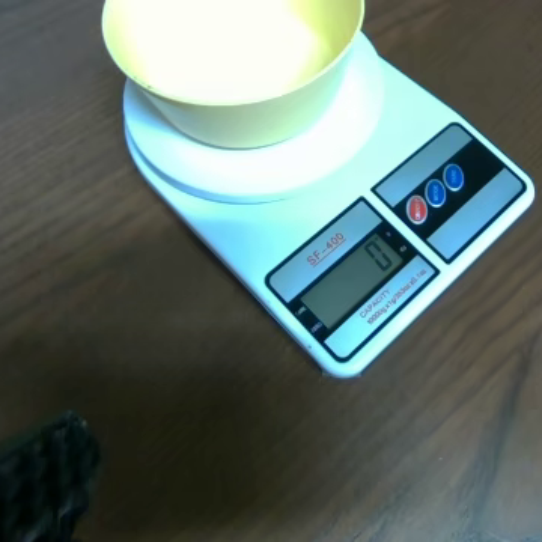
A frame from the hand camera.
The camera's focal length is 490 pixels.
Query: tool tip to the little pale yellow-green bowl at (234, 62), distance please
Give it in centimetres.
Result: 21.7 cm
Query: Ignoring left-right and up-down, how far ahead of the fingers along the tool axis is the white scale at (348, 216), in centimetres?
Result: 16.2 cm
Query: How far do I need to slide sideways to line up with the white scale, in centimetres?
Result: Right: 0.8 cm
